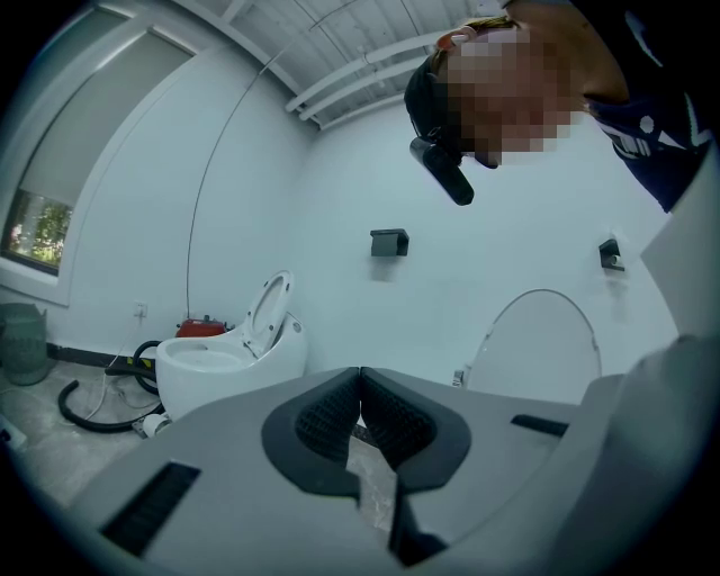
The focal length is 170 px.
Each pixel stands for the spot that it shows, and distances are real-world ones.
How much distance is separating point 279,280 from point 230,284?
69.9 cm

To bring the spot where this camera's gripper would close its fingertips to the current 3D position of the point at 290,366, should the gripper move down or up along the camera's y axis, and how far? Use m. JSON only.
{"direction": "down", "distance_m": 0.326}

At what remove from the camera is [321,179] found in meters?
1.479

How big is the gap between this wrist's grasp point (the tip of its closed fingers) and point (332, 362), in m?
0.996

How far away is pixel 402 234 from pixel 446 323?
48.7 centimetres

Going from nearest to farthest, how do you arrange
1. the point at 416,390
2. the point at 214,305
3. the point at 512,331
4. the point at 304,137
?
the point at 416,390
the point at 512,331
the point at 214,305
the point at 304,137

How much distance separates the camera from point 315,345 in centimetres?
108.1

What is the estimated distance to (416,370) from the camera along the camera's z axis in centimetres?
74.5

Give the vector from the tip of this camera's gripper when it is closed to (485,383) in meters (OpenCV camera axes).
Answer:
(0.312, 0.197, 0.225)

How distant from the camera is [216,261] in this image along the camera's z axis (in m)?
1.118

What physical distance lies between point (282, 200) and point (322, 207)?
570 millimetres

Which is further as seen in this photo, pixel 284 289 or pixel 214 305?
pixel 214 305

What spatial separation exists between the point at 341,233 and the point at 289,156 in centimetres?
130.9

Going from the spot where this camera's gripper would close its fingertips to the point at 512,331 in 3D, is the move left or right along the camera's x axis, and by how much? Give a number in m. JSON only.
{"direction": "right", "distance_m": 0.397}

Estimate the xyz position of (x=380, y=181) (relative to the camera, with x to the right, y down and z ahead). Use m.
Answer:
(0.159, -0.734, 1.103)

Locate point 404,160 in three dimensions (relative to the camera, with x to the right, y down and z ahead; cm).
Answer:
(32.8, -88.9, 103.9)

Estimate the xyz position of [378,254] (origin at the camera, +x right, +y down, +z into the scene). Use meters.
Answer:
(0.105, -0.155, 0.882)

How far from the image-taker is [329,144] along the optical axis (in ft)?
5.285

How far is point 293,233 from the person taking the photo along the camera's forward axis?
1493mm

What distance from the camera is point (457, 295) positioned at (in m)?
0.729

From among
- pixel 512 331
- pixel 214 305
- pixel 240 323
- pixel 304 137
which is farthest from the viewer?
pixel 304 137

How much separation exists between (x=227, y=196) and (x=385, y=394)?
1.728 m

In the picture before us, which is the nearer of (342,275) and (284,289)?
(284,289)

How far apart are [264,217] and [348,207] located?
0.848 m

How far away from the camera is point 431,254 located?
829 millimetres

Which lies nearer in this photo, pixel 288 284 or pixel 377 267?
pixel 288 284

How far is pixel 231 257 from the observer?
1.214 metres
